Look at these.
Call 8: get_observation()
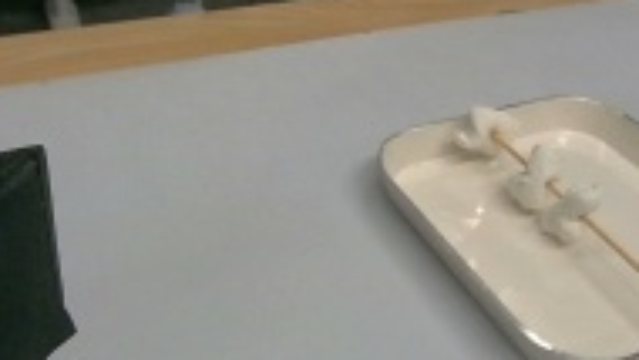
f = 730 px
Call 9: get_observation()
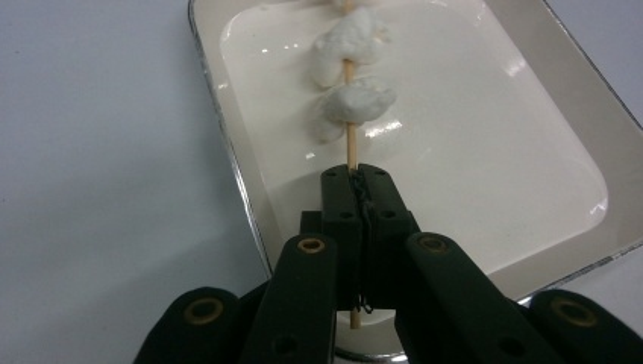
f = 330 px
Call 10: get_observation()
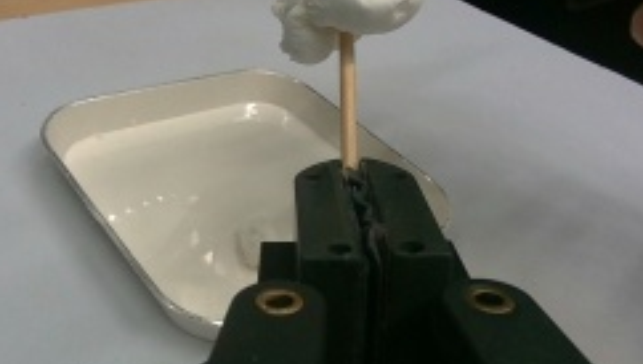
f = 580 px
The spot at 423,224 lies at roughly 86 millimeters from the camera.
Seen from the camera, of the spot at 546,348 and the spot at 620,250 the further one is the spot at 620,250.
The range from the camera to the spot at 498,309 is 72 millimeters.
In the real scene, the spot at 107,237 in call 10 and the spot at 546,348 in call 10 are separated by 202 millimeters, point to point.
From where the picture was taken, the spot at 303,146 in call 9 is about 122 millimeters away.
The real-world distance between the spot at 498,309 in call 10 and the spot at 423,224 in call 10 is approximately 18 millimeters.
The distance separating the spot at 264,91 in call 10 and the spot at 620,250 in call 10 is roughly 213 millimeters.
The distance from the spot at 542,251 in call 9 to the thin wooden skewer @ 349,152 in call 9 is 83 millimeters.
